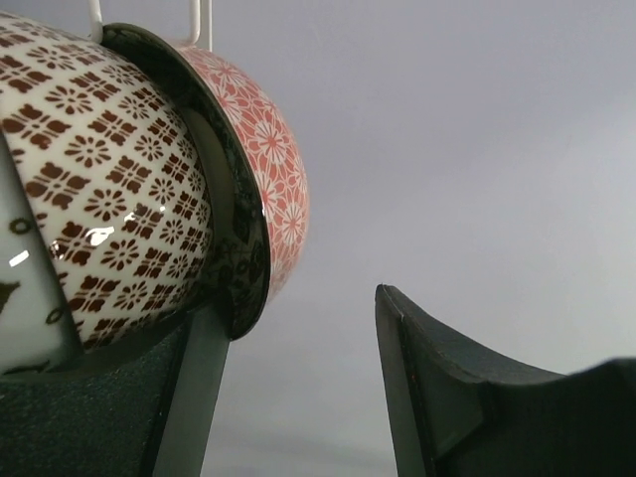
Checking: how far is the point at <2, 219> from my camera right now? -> The camera is 3.0 in from the point at <2, 219>.
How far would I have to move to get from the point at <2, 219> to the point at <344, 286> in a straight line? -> Close to 16.3 in.
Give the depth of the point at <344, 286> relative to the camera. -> 18.8 in.
